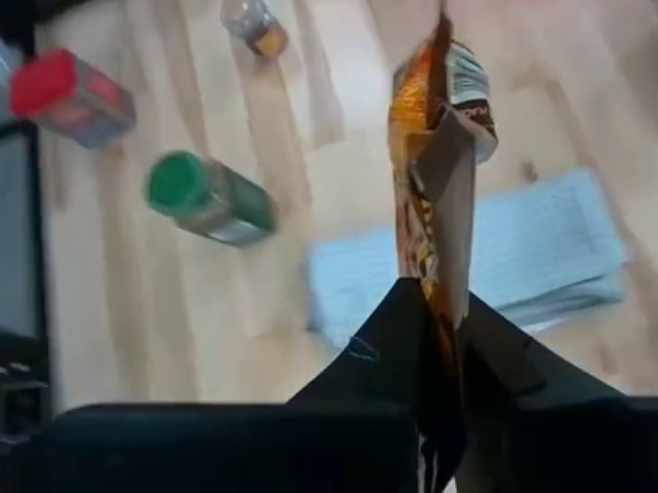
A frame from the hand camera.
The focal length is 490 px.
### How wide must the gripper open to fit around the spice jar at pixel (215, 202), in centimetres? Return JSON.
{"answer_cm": 5.4}

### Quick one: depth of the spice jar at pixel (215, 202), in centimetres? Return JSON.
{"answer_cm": 33.4}

